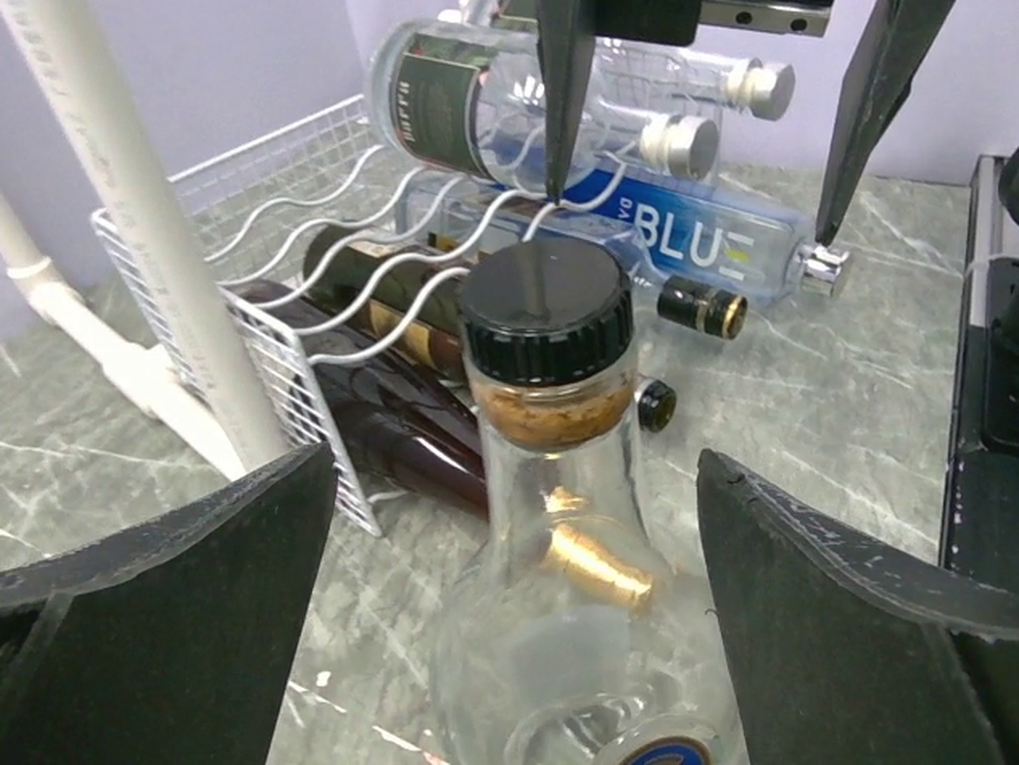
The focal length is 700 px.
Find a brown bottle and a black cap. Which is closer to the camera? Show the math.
Brown bottle: at (404, 422), depth ≈ 36.8 cm
Black cap: at (546, 306), depth ≈ 10.7 cm
Compare the depths: 10.7 < 36.8
Answer: black cap
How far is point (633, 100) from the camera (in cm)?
45.3
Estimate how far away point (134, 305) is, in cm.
60.4
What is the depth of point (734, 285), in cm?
48.1
